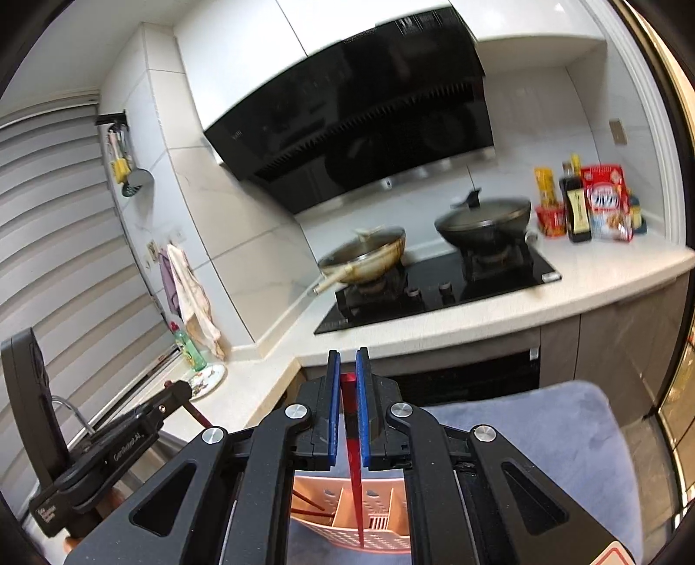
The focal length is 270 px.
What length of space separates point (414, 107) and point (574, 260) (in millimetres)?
676

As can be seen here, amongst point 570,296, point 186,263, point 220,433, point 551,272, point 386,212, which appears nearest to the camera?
point 220,433

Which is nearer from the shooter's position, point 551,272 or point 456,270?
point 551,272

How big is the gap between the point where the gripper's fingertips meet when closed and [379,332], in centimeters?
59.4

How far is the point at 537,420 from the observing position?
332mm

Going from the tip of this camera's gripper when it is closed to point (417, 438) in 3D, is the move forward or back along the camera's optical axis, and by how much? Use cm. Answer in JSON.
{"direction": "back", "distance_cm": 6.6}

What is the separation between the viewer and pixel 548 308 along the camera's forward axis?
0.485 meters

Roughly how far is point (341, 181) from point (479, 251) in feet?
1.901

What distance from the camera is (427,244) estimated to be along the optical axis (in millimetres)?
1094

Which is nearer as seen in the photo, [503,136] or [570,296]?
[570,296]

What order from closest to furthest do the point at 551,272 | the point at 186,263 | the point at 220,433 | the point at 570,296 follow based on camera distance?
the point at 220,433 → the point at 570,296 → the point at 551,272 → the point at 186,263

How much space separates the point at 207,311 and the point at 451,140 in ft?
3.367

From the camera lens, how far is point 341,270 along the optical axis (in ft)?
2.558

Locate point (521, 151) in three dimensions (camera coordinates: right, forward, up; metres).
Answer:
(0.682, 0.801, 0.558)

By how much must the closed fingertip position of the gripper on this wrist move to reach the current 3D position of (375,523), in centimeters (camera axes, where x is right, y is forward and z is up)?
(3.4, 13.8, -28.1)

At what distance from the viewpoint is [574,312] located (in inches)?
18.19

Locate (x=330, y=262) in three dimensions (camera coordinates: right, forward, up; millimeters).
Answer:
(-60, 877, 97)

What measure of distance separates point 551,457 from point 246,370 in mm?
826

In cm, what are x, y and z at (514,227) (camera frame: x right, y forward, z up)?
(43.7, 60.4, 17.1)

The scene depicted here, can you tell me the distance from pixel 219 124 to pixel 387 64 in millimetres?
567

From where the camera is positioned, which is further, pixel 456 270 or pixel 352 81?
pixel 456 270

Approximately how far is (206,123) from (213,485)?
1046mm

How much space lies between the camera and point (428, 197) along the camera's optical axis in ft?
3.329

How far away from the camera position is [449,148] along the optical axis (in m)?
0.821

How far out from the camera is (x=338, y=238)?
1214 mm

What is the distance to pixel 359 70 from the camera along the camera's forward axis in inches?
21.72

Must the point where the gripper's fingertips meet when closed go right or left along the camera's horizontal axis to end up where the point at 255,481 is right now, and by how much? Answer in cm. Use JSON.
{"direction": "left", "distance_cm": 2.3}
